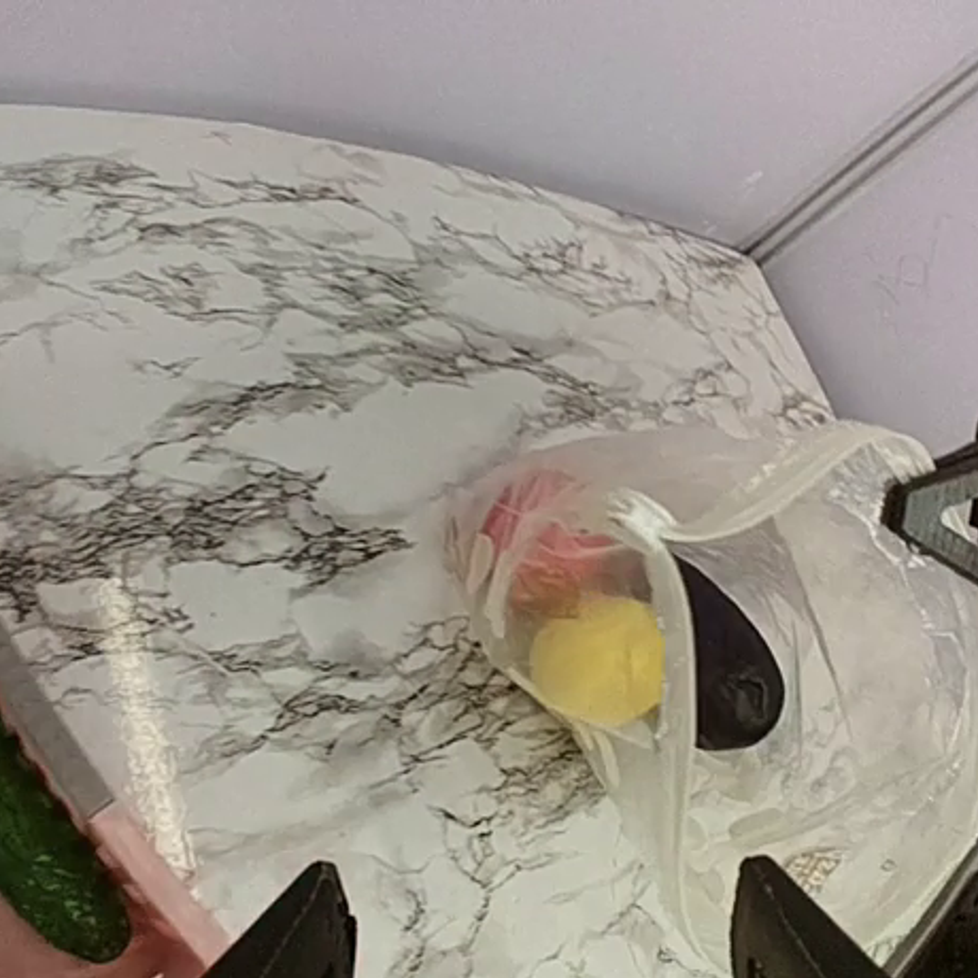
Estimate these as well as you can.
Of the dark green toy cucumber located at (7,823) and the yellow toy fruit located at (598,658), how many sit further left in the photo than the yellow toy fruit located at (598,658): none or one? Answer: one
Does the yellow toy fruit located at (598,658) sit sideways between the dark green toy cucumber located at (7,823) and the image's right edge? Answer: yes
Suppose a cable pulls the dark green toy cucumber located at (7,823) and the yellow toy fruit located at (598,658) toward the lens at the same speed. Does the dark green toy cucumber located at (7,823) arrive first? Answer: yes
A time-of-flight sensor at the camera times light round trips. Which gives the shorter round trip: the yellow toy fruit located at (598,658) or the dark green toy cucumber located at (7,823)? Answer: the dark green toy cucumber
